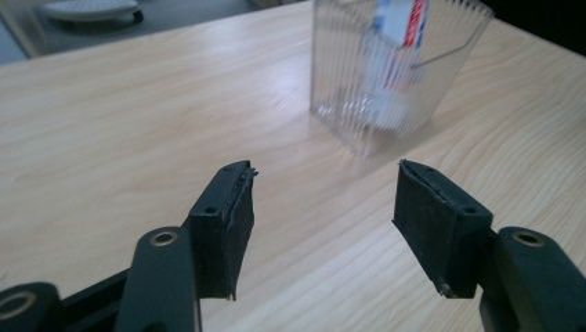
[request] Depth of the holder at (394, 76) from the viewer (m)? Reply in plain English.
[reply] The image puts the holder at (394, 76) at a depth of 0.203 m.
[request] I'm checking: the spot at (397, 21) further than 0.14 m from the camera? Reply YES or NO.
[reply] YES
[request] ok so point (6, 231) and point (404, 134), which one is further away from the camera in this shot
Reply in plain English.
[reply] Of point (6, 231) and point (404, 134), the more distant from the viewpoint is point (404, 134).
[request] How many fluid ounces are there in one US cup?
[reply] 8 fluid ounces
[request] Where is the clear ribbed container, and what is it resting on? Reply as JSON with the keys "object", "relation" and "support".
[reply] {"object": "clear ribbed container", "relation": "on", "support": "light wooden tabletop"}
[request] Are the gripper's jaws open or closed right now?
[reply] Open
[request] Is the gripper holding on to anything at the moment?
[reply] No, nothing
